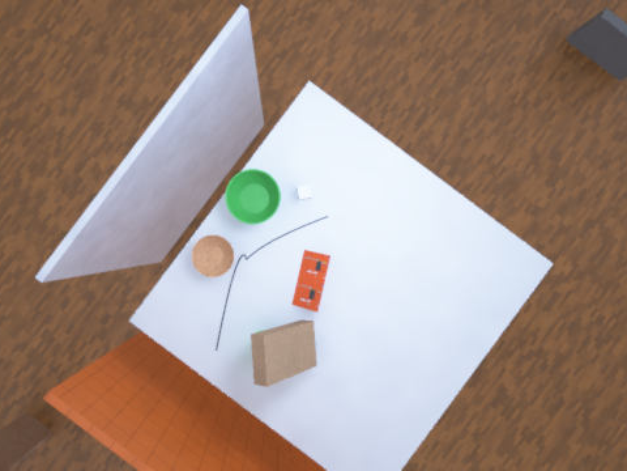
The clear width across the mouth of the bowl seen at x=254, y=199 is 0.129 meters.
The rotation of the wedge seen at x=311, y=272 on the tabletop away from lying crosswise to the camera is 77 degrees.
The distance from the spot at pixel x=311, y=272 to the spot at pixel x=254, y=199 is 0.240 meters.
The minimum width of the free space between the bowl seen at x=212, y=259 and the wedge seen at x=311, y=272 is 0.173 meters.
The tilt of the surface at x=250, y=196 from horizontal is 0 degrees.
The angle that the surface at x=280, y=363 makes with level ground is 49 degrees.
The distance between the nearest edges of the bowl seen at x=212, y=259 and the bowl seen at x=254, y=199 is 0.059 meters.
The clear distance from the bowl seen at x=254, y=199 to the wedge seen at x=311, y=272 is 0.126 meters.
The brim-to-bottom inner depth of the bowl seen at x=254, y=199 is 0.052 meters.
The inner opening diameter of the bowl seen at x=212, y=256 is 0.103 meters.
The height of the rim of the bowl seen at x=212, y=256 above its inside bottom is 0.033 meters.
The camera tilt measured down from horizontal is 86 degrees.
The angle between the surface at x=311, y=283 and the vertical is 68 degrees.
